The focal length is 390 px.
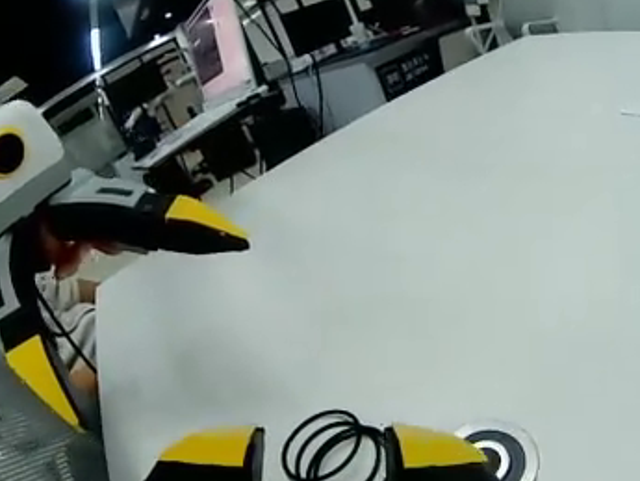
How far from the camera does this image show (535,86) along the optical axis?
19.91 inches

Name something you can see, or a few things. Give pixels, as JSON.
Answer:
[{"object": "rings", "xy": [338, 457]}]

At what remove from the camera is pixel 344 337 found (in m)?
0.243

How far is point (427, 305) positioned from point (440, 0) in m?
2.528

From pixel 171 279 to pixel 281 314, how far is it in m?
0.197

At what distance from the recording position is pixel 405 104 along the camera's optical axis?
66.0cm

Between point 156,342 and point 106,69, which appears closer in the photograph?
point 156,342

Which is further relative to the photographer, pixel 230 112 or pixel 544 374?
pixel 230 112

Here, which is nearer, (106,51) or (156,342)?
(156,342)

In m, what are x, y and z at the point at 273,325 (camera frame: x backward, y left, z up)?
(-0.281, 0.034, -0.062)

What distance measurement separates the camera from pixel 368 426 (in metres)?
0.178

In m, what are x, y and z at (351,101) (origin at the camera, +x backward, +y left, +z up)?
(-2.171, -0.186, 0.805)

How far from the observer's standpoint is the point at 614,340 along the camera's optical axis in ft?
0.492

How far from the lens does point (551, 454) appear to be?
12.4 centimetres

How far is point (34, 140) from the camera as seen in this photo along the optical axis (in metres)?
0.174

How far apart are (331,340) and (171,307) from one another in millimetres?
200

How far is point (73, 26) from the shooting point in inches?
128.52

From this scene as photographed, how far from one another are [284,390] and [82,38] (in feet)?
16.298
